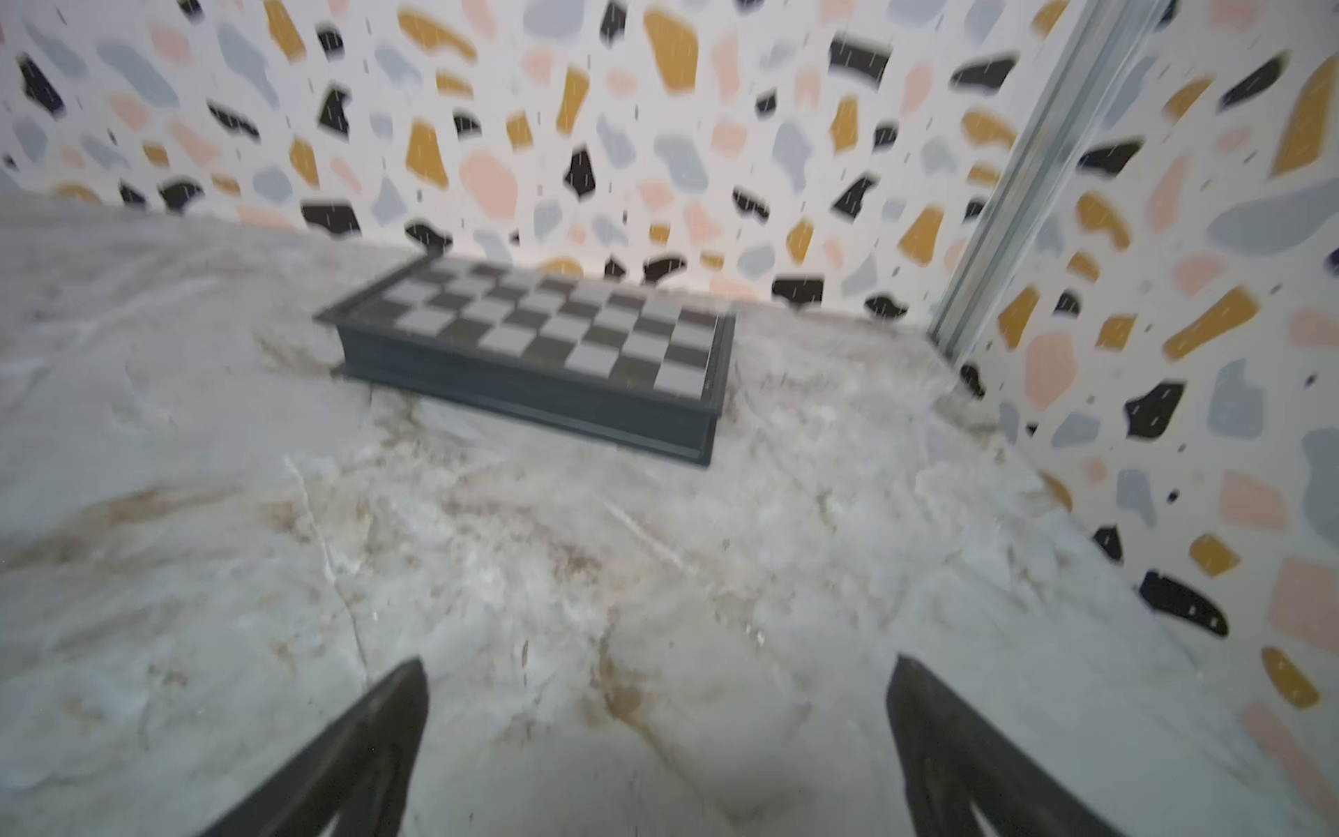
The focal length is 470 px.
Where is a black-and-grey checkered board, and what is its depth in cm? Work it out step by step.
Location: (593, 329)
Edge pixels: (396, 282), (710, 358)
Size in the image = √((710 - 396)² + (358 - 282)²) = 323 px
True size ≈ 22.1 cm
Depth = focal length · true size / size in the image = 470 · 22.1 / 323 = 32.2 cm
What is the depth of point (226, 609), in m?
0.182
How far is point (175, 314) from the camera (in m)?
0.325
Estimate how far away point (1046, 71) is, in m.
0.402
